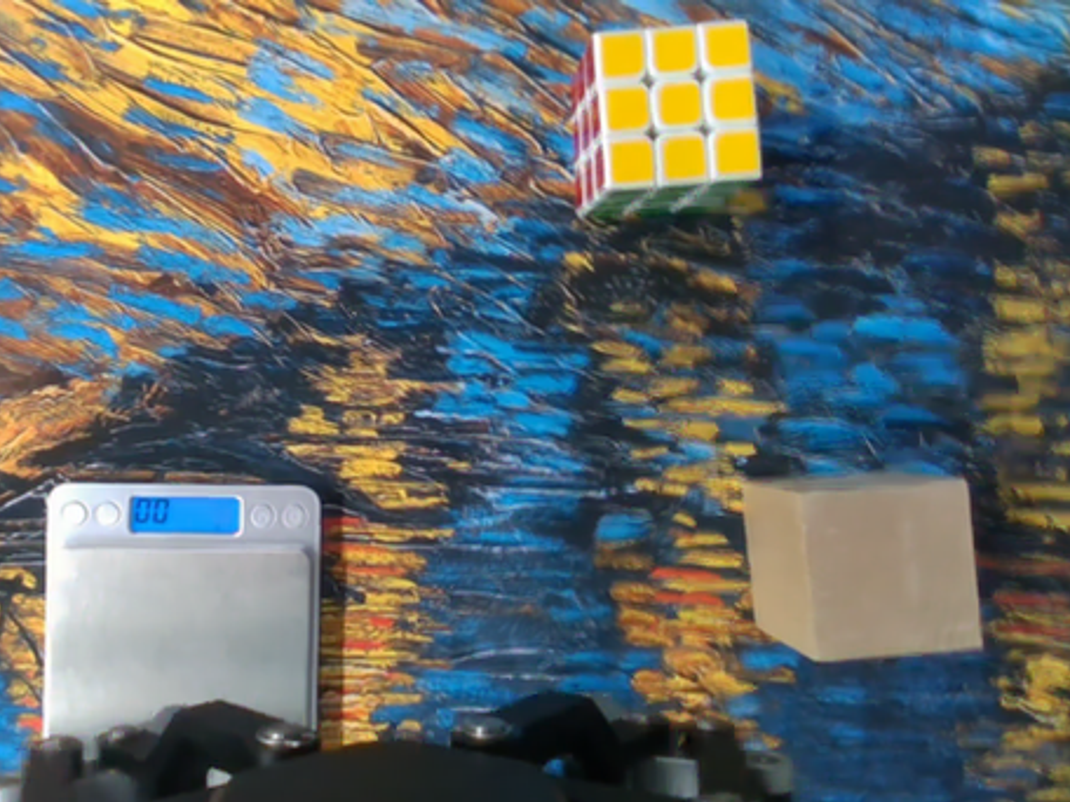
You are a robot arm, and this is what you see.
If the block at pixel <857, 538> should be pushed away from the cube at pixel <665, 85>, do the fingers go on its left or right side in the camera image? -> Left
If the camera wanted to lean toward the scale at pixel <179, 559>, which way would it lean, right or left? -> Left
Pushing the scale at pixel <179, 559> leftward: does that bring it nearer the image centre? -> No
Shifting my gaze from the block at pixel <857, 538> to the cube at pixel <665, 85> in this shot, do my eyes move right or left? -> Left
